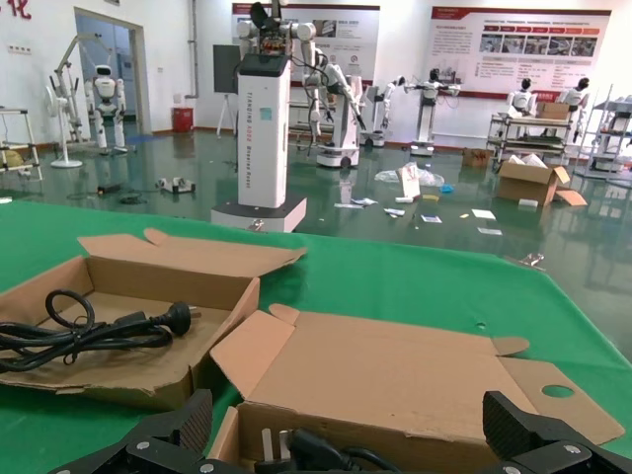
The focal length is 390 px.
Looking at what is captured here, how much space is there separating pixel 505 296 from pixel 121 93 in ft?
21.31

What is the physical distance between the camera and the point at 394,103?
6.25m

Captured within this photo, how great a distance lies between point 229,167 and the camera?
534.2cm

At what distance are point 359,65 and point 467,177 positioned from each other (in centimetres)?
253.9

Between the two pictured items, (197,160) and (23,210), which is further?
(197,160)

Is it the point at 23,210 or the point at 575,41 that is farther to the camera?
the point at 575,41

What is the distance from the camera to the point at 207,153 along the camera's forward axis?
5865 mm

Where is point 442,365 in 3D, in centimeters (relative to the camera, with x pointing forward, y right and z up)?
(38.0, 12.3, -12.5)

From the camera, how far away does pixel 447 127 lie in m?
6.31

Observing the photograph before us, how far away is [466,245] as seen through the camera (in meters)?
3.01

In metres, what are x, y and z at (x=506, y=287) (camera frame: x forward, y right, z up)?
(0.611, 0.298, -0.077)

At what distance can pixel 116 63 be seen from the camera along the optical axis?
6183 mm

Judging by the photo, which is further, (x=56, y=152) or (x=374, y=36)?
(x=374, y=36)

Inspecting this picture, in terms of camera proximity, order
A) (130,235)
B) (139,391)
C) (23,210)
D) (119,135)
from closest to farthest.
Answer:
(139,391)
(130,235)
(23,210)
(119,135)

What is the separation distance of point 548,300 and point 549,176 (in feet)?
14.10

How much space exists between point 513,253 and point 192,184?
3.37 metres

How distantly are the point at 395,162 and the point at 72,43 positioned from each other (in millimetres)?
4860

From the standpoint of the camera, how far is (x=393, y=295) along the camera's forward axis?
0.57m

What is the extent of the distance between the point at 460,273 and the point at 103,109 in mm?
6367

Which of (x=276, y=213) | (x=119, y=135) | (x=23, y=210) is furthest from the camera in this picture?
(x=119, y=135)

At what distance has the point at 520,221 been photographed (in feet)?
12.12

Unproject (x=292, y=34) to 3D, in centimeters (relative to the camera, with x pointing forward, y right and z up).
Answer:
(244.7, -16.1, 130.7)

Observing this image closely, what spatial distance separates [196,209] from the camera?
142.42 inches
